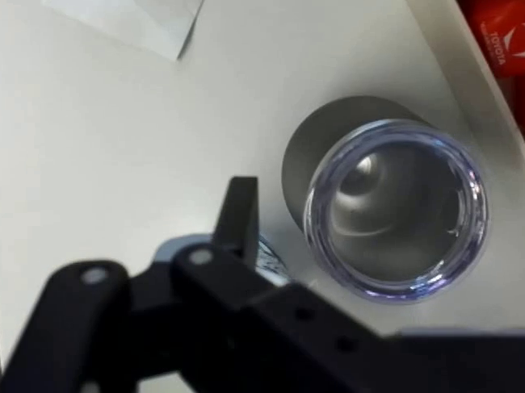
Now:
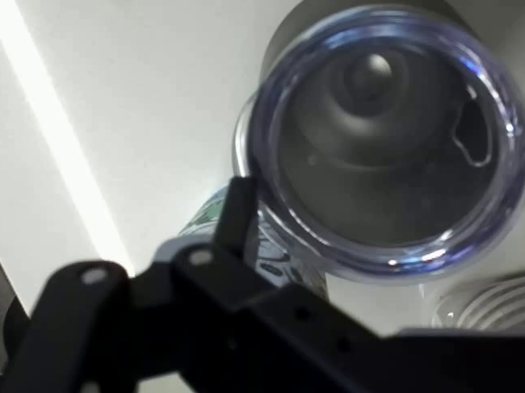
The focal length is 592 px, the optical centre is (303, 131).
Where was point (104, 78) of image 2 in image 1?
[146, 122]
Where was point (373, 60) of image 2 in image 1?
[364, 157]
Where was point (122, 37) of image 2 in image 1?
[172, 94]
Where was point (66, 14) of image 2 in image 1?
[133, 66]
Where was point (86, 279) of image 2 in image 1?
on the gripper
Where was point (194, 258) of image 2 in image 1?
on the gripper
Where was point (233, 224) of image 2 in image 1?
on the gripper
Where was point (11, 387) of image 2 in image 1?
on the gripper
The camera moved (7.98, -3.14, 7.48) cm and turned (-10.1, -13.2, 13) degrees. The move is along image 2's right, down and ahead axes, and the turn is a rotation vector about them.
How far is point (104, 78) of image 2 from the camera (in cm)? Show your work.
In image 1: (146, 122)
Lens distortion: small
Corrected for the turn = (146, 122) rotated by (10.1, 13.2, -13) degrees = (274, 39)
Shift in x = 274 − 104 = 170 px
Pixels from centre = 274 − 303 = -29 px
Depth = (focal length × move right − pixels from centre × move ahead) / shift = (592 × 7.98 − (-29) × 7.48) / 170 = (4724.16 − (-216.92)) / 170 = 4941.08 / 170 = 29.1 cm
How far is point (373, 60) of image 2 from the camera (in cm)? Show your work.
In image 1: (364, 157)
Lens distortion: small
Corrected for the turn = (364, 157) rotated by (10.1, 13.2, -13) degrees = (501, 20)
Shift in x = 501 − 373 = 128 px
Pixels from centre = 501 − 303 = 198 px
Depth = (focal length × move right − pixels from centre × move ahead) / shift = (592 × 7.98 − 198 × 7.48) / 128 = (4724.16 − 1481.04) / 128 = 3243.12 / 128 = 25.3 cm
